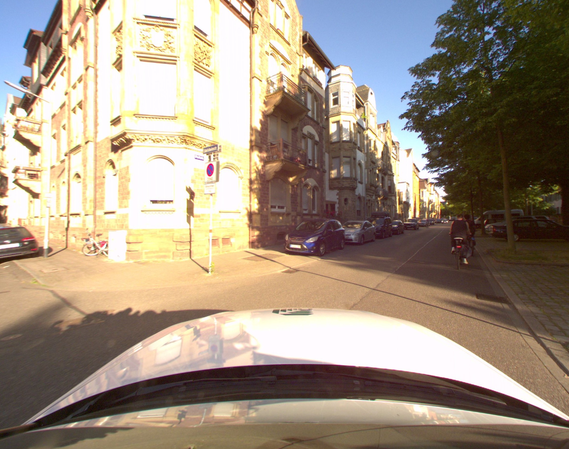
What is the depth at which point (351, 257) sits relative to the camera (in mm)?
10590

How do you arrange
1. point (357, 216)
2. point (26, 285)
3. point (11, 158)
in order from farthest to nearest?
point (11, 158) > point (357, 216) > point (26, 285)

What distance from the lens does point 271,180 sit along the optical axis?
512 inches

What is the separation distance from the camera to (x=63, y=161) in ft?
50.8

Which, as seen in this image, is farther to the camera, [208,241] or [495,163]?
[495,163]

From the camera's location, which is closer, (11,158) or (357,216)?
(357,216)

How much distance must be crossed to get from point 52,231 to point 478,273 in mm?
23220

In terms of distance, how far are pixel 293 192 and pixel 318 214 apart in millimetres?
4184

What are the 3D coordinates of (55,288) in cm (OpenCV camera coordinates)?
(-567, 155, 626)

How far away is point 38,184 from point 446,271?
86.3 ft

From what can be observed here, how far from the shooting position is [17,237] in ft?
32.3

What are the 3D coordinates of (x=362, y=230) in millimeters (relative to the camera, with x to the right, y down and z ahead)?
(4941, 333, 15413)

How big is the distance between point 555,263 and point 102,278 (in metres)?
14.2

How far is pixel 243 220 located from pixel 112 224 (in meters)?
5.40

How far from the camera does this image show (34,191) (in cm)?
1855

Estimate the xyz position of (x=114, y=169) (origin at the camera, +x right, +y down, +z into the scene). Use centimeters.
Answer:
(-687, -220, 1001)

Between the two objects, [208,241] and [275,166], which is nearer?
[208,241]

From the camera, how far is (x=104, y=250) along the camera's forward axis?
10.0 m

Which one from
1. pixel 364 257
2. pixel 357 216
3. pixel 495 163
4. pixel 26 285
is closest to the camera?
pixel 26 285

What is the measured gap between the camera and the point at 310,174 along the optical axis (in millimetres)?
17538

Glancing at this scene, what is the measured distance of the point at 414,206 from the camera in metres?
58.0

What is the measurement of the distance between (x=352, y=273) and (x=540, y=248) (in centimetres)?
1231

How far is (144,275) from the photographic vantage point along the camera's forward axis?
707 centimetres
